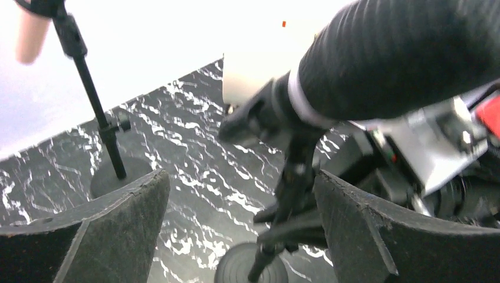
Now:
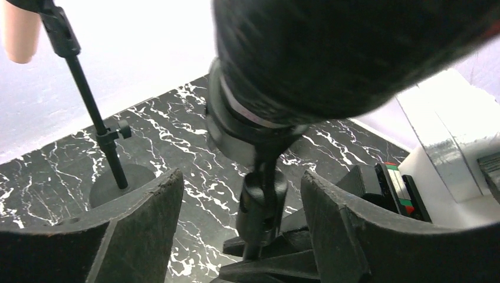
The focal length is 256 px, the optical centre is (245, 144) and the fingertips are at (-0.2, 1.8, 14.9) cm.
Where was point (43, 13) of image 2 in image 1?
[56, 20]
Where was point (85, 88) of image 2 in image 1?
[90, 85]
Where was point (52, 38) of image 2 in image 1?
[62, 41]
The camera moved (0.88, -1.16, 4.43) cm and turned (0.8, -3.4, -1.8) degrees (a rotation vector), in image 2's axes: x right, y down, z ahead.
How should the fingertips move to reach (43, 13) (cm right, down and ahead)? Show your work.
Same point in image 1: (56, 20)
Lens distortion: small
Corrected for the turn = (56, 20) rotated by (-0.8, 3.4, 1.8) degrees = (83, 24)
Parallax in x = 83 − 43 = 40 px
Pixels from centre = 83 − 245 = -162 px
Depth = (focal length × move right − pixels from centre × move ahead) / parallax = (256 × 0.88 − (-162) × 4.43) / 40 = (225.28 − (-717.66)) / 40 = 942.94 / 40 = 23.6 cm
Right of the camera ≈ -18.9 cm
Down from the camera ≈ -12.3 cm
From the fingertips = (right, down, depth) − fingertips = (-18.9, -12.3, 23.6) − (-0.2, 1.8, 14.9) = (-18.7, -14.1, 8.7) cm
Would the fingertips close on that exact spot? no
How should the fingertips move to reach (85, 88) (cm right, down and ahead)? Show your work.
Same point in image 1: (90, 85)
Lens distortion: small
Corrected for the turn = (90, 85) rotated by (-0.8, 3.4, 1.8) degrees = (112, 86)
Parallax in x = 112 − 85 = 27 px
Pixels from centre = 112 − 245 = -133 px
Depth = (focal length × move right − pixels from centre × move ahead) / parallax = (256 × 0.88 − (-133) × 4.43) / 27 = (225.28 − (-589.19)) / 27 = 814.47 / 27 = 30.2 cm
Right of the camera ≈ -19.2 cm
Down from the camera ≈ -6.7 cm
From the fingertips = (right, down, depth) − fingertips = (-19.2, -6.7, 30.2) − (-0.2, 1.8, 14.9) = (-19.0, -8.5, 15.3) cm
Would the fingertips close on that exact spot? no
